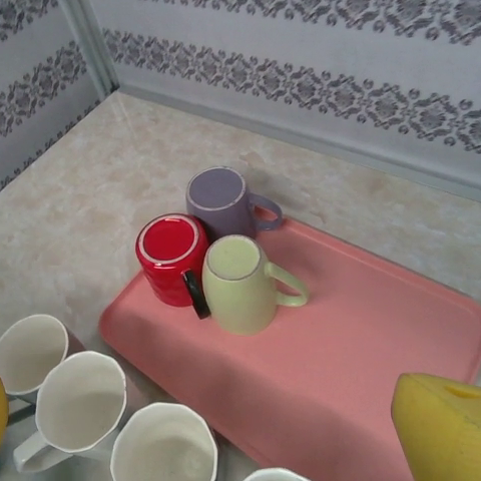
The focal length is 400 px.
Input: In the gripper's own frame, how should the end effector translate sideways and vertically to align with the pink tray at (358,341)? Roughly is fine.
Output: Shift 18cm to the right and 21cm down.
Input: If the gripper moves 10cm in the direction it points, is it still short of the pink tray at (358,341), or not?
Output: Yep.
